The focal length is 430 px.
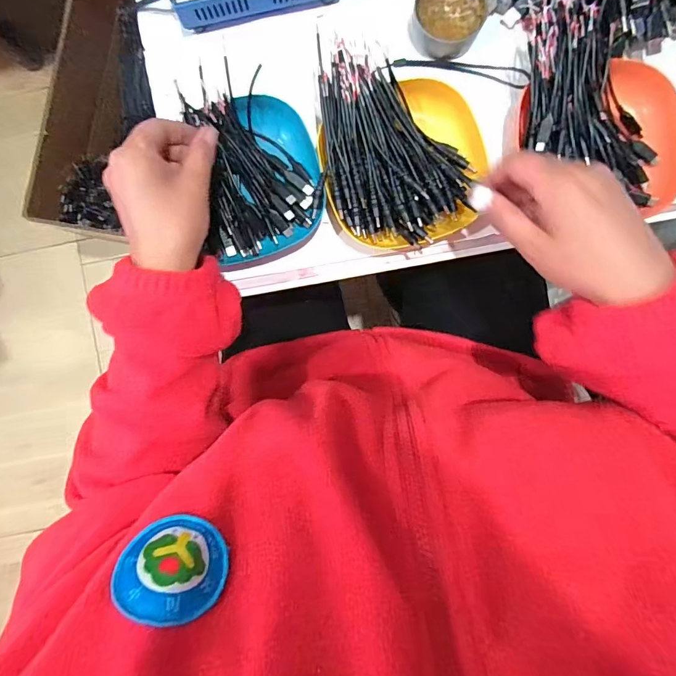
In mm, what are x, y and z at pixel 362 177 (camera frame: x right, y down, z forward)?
(21, -140, 357)

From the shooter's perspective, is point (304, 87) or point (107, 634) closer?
point (107, 634)

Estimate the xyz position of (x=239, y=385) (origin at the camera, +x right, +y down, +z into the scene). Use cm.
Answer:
(-11.0, 4.8, 48.3)

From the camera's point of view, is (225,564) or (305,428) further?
(305,428)

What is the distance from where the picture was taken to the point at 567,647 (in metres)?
0.191

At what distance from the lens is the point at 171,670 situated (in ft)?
0.601

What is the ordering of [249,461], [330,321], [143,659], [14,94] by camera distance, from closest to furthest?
1. [143,659]
2. [249,461]
3. [330,321]
4. [14,94]

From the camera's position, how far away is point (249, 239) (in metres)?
0.375

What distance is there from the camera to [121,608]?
0.196 metres

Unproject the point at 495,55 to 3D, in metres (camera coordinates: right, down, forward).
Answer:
(0.148, -0.267, 0.383)

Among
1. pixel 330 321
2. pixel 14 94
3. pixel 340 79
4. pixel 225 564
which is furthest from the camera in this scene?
pixel 14 94

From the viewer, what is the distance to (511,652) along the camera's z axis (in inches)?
7.47

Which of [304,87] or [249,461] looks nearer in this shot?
[249,461]

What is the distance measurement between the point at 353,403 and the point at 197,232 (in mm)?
164

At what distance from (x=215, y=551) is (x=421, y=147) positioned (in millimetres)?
330

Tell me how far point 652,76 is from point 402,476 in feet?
1.294

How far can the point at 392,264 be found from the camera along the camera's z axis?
15.66 inches

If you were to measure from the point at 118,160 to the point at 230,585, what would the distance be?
0.258 metres

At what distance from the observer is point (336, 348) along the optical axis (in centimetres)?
44.4

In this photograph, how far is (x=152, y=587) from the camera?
0.201 metres

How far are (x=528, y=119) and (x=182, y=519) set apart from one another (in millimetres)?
391

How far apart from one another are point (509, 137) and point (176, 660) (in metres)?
0.431

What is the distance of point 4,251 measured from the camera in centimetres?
91.5
